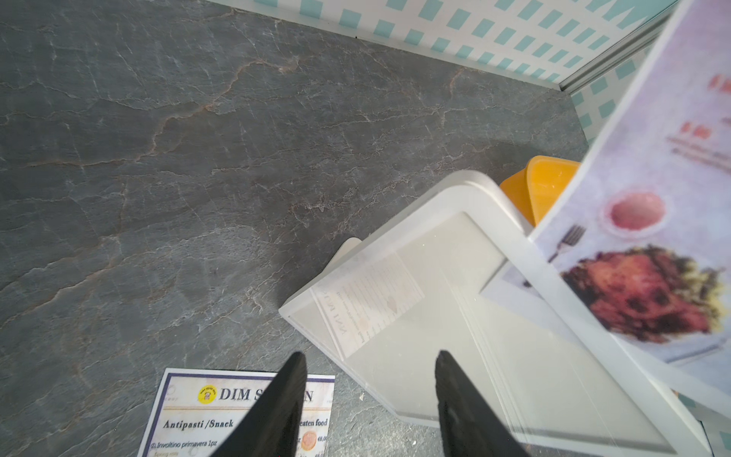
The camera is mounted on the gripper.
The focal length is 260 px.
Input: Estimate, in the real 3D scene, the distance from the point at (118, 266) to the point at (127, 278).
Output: Measured point to point, the point at (118, 266) and the point at (127, 278) are 1.2 cm apart.
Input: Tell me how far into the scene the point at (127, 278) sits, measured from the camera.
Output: By my estimate, the point at (127, 278) is 20.4 cm from the camera.
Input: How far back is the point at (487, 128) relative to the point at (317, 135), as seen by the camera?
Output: Measured from the camera, the point at (487, 128) sits behind the point at (317, 135) by 14.4 cm.
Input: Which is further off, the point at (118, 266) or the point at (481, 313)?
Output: Given the point at (118, 266) and the point at (481, 313), the farther one from the lens is the point at (118, 266).
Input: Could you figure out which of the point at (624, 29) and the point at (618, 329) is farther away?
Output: Measured from the camera, the farther of the point at (624, 29) and the point at (618, 329) is the point at (624, 29).
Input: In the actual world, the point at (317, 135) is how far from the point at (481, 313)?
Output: The real-world distance between the point at (317, 135) and the point at (481, 313) is approximately 25.8 cm.
